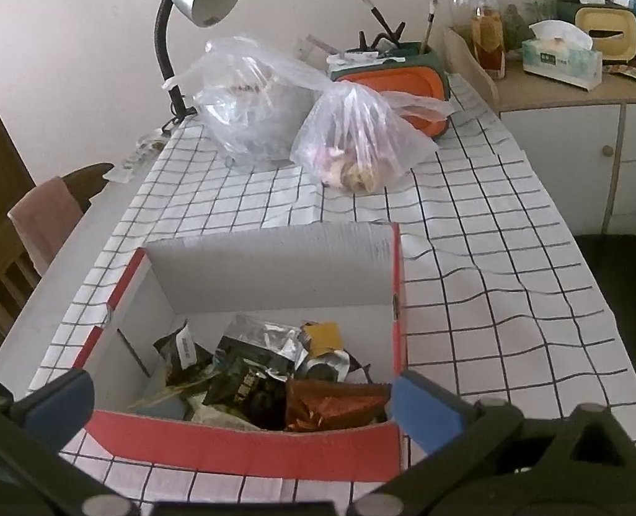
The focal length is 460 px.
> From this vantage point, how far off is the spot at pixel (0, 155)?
88.1 in from the camera.
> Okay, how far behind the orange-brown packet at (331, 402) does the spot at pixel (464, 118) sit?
18.7 in.
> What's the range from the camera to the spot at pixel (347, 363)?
Approximately 15.2 in.
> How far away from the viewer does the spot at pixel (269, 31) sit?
39.7 in or so.
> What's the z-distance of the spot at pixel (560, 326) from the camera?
About 16.7 in from the camera.
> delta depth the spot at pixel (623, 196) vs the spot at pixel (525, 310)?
The gap is 16.6 in.
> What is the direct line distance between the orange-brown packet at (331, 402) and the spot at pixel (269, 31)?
Close to 37.5 in.
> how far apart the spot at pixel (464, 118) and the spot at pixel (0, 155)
Straight line: 102.7 in.
